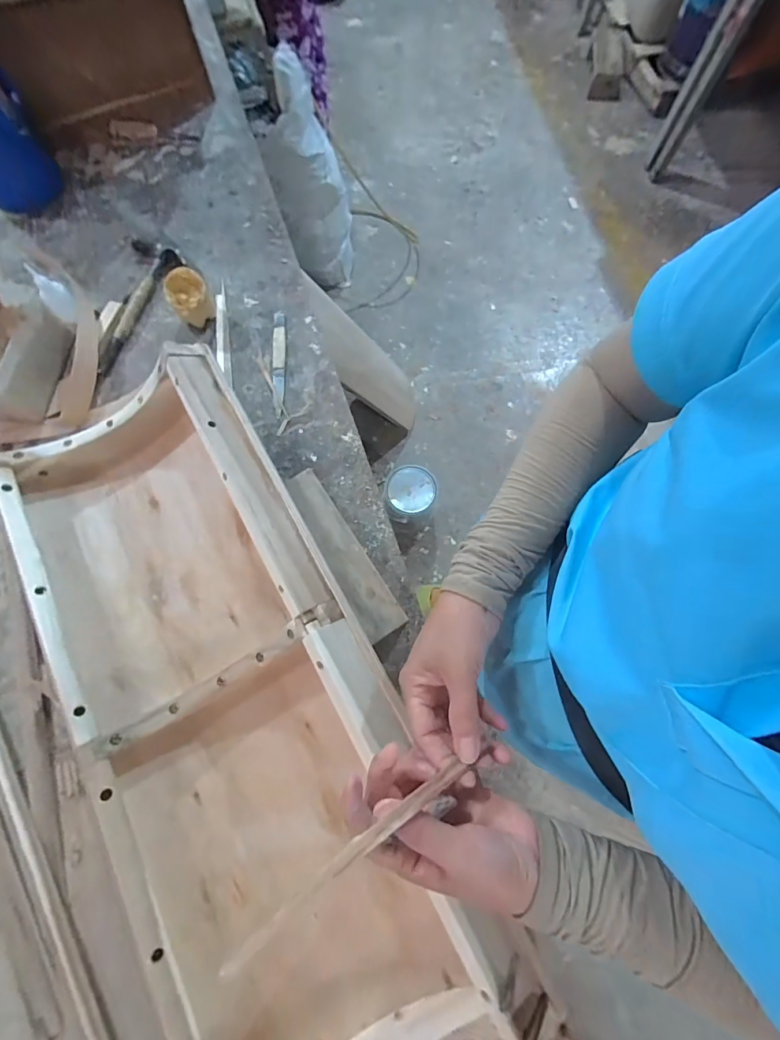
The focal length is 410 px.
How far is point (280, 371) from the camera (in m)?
0.585
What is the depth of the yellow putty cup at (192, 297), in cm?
58.4
